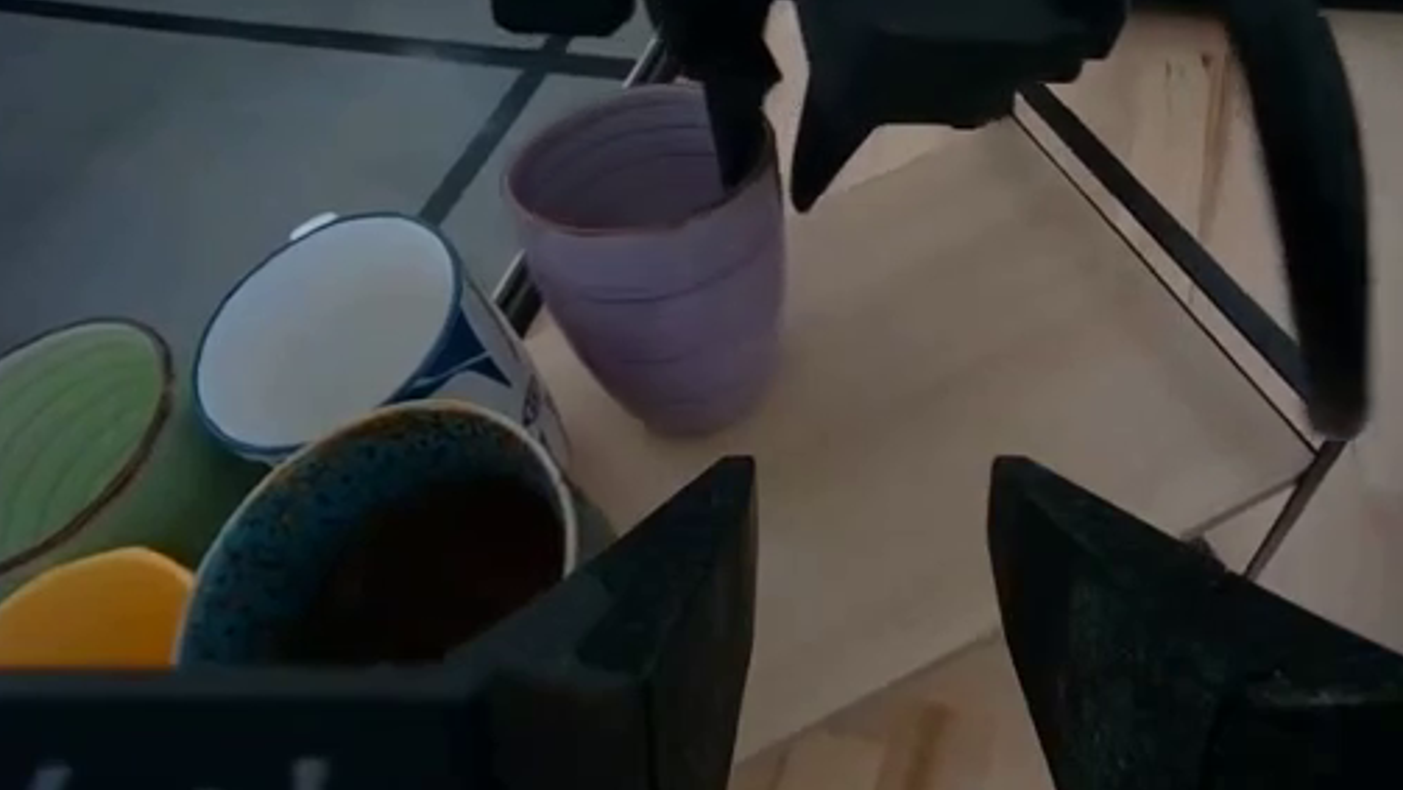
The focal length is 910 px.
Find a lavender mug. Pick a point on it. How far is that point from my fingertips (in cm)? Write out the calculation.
Where the fingertips would meet: pixel (890, 507), depth ≈ 11.0 cm
Lavender mug: pixel (651, 252), depth ≈ 26.4 cm
Forward = object depth - fingertip depth = 26.4 - 11.0 = 15.4 cm
Right of the fingertips ≈ -5.5 cm
Down from the fingertips ≈ -4.7 cm
Distance = √(forward² + right² + down²) = √(15.4² + (-5.5)² + (-4.7)²) = 17.0 cm
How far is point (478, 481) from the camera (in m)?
0.245
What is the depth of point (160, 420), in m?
0.260
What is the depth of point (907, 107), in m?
0.203
